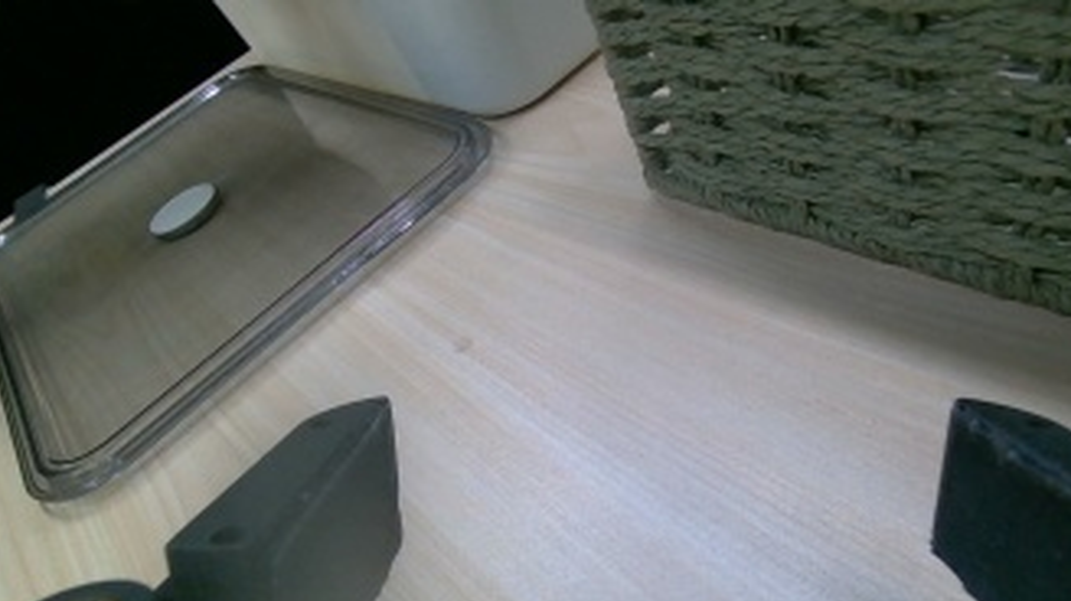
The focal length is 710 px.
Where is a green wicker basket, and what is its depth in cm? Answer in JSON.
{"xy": [1033, 148], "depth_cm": 12.9}
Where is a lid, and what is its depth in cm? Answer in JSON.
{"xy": [220, 223], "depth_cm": 32.5}
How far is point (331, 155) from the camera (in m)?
0.33
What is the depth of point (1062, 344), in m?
0.14
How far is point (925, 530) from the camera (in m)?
0.13
